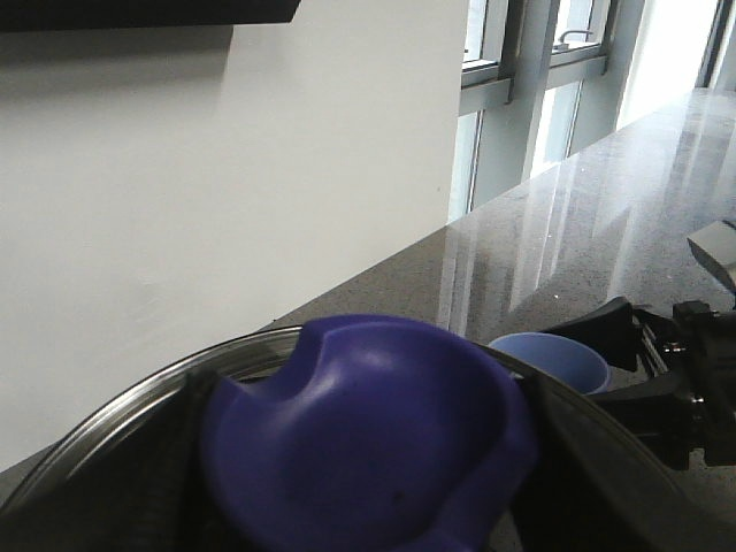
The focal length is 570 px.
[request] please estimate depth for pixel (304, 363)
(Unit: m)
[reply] About 0.118 m.
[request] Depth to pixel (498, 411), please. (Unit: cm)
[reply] About 10.9 cm.
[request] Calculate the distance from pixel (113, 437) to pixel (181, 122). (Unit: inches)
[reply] About 13.1 in.
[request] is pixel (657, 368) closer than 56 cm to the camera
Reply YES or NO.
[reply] YES.
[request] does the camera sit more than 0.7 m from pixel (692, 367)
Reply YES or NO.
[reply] NO.
